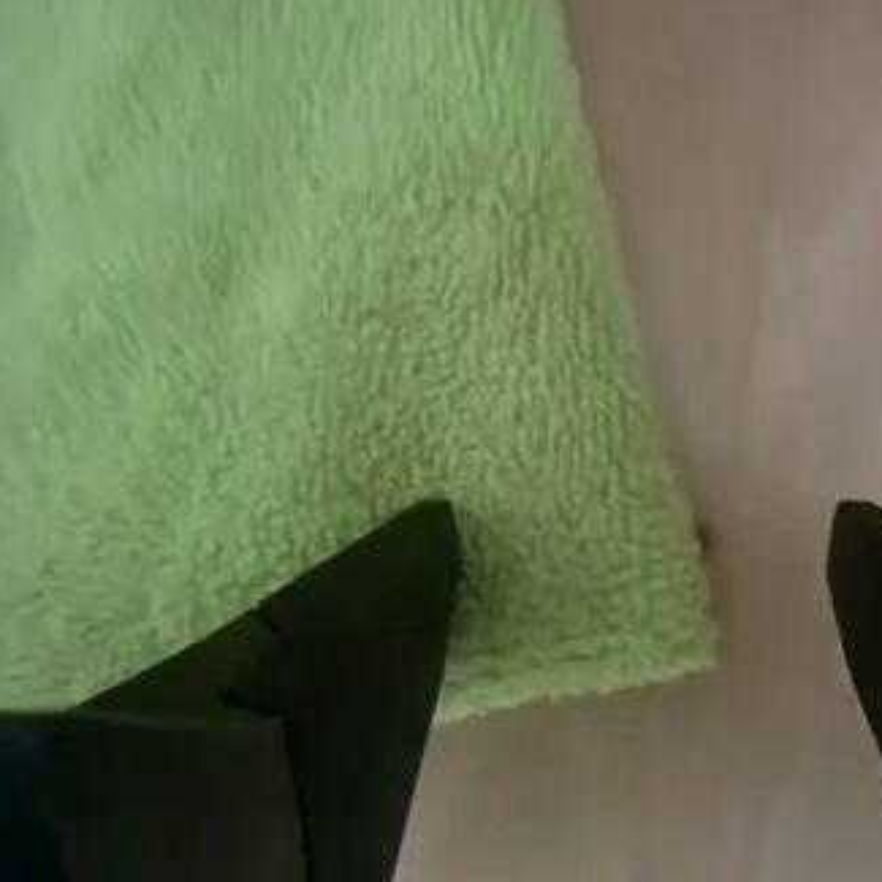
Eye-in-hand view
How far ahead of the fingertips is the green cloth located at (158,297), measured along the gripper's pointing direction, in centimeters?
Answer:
2.4 cm
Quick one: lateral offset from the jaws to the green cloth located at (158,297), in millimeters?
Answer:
Left: 67 mm
